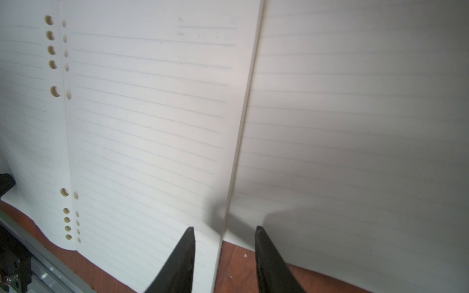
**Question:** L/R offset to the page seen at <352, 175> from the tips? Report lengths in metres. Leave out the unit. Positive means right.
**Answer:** 0.057

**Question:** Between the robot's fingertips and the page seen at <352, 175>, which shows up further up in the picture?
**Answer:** the page seen at <352, 175>

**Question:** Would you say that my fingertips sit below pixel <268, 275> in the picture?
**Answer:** no

